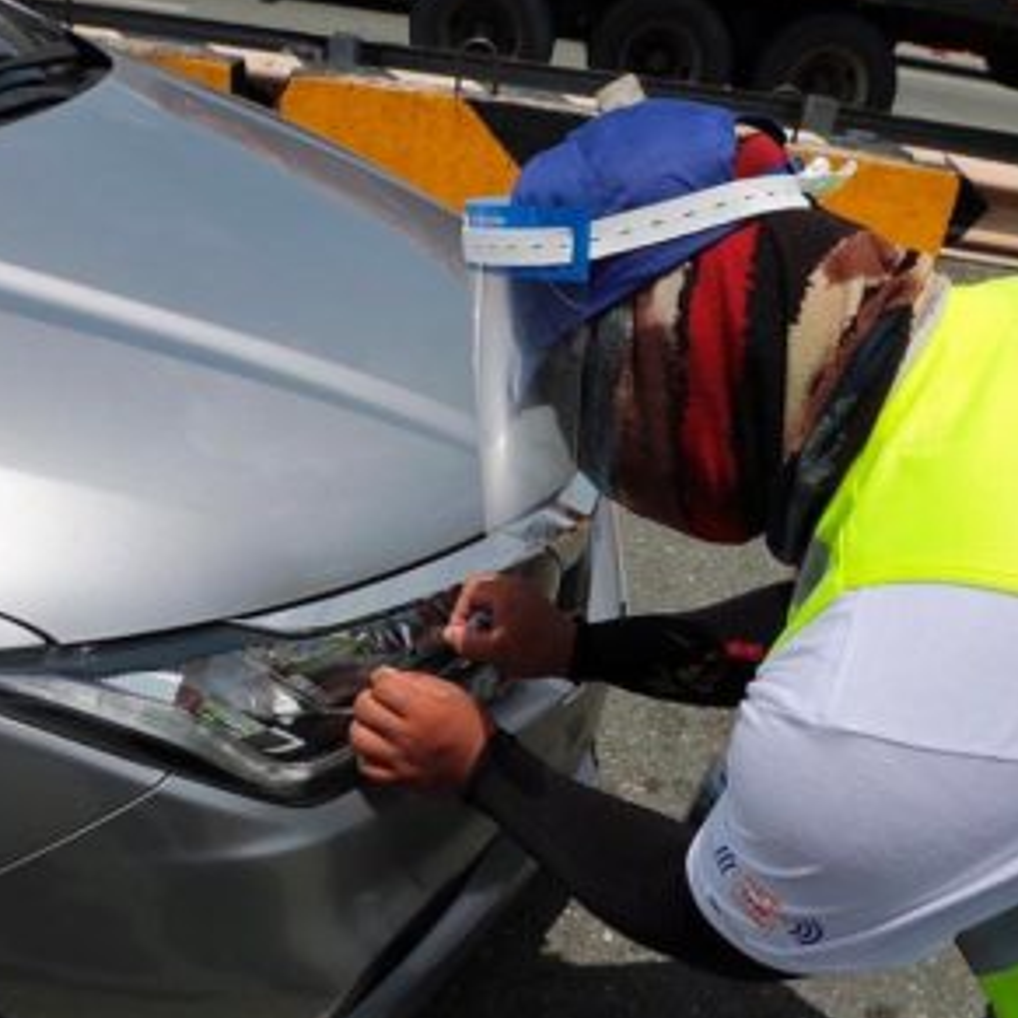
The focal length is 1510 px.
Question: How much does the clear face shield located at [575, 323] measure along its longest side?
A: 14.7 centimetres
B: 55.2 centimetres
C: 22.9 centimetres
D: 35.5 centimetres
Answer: D: 35.5 centimetres

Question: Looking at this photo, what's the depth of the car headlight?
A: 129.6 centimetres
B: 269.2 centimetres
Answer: A: 129.6 centimetres

